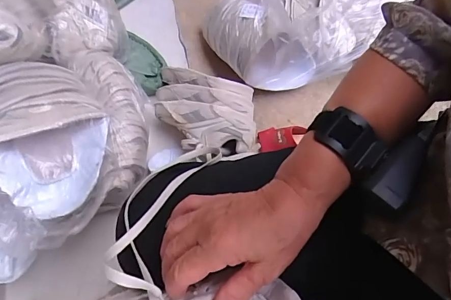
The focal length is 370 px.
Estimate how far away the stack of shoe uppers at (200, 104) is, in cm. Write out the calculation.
Edge pixels: (154, 109), (253, 109)
Real span ≈ 20.2 cm
Span in the image = 253 - 154 = 99 px
Depth = focal length × real span / span in the image = 370 × 20.2 / 99 = 75.5 cm
